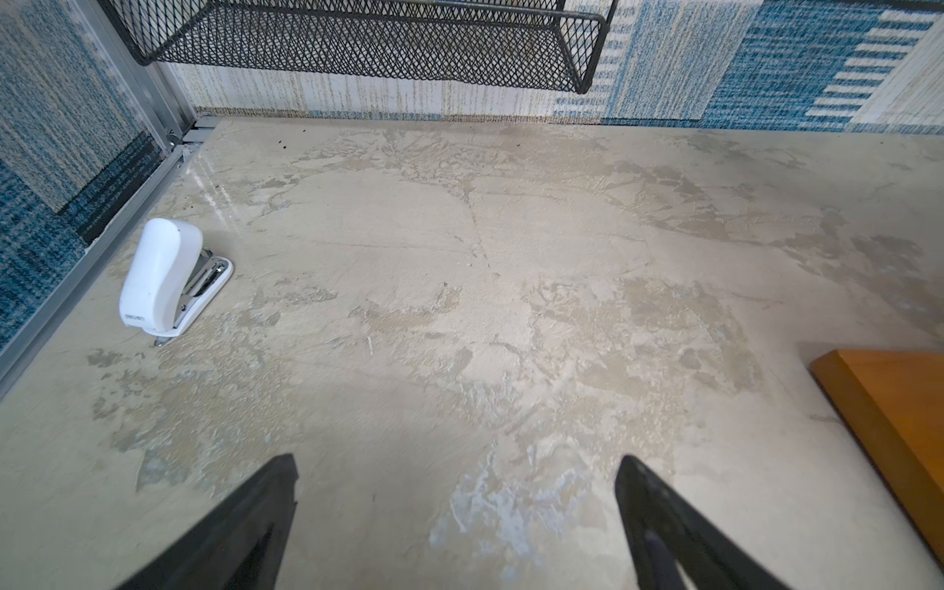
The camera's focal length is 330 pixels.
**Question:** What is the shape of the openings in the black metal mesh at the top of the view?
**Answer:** The openings in the mesh are diamond-shaped.

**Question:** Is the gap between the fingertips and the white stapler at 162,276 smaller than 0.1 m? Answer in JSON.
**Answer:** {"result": false}

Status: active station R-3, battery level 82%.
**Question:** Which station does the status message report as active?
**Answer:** The status message reports that station R-3 is active.

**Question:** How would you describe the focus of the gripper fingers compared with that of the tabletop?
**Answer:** The gripper fingers are blurred, whereas the tabletop is in noticeably sharper focus.

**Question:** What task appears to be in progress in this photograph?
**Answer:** The specific task is not clear, as the open gripper is positioned over a mostly empty surface and is not holding anything.

